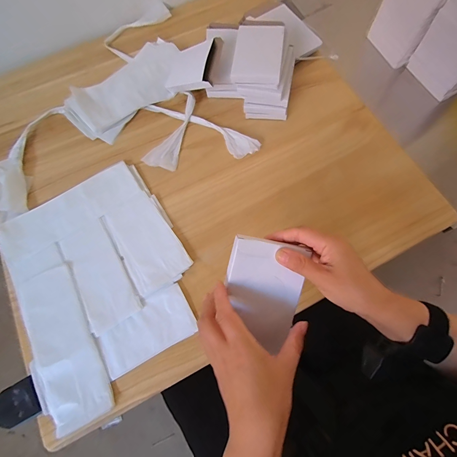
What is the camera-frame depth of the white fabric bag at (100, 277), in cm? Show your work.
Opposite edges: (76, 231), (119, 322)
Physical span across the line of sight ≈ 17.6 cm
Span in pixels = √((119 − 76)² + (322 − 231)²) = 101 px
Focal length ≈ 270 px
Distance from the camera = focal length × physical span ÷ span in pixels = 270 × 17.6 ÷ 101 = 47.0 cm
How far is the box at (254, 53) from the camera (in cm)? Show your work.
Opposite edges: (263, 24), (263, 86)
Physical span across the line of sight ≈ 11.5 cm
Span in pixels = 86 − 24 = 62 px
Distance from the camera = focal length × physical span ÷ span in pixels = 270 × 11.5 ÷ 62 = 50.1 cm
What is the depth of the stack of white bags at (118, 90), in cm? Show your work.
Opposite edges: (76, 126), (178, 49)
Physical span across the line of sight ≈ 27.3 cm
Span in pixels = √((178 − 76)² + (126 − 49)²) = 128 px
Distance from the camera = focal length × physical span ÷ span in pixels = 270 × 27.3 ÷ 128 = 57.6 cm
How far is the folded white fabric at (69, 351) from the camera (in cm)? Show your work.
Opposite edges: (32, 276), (87, 424)
Physical span across the line of sight ≈ 24.8 cm
Span in pixels = √((87 − 32)² + (424 − 276)²) = 158 px
Distance from the camera = focal length × physical span ÷ span in pixels = 270 × 24.8 ÷ 158 = 42.4 cm
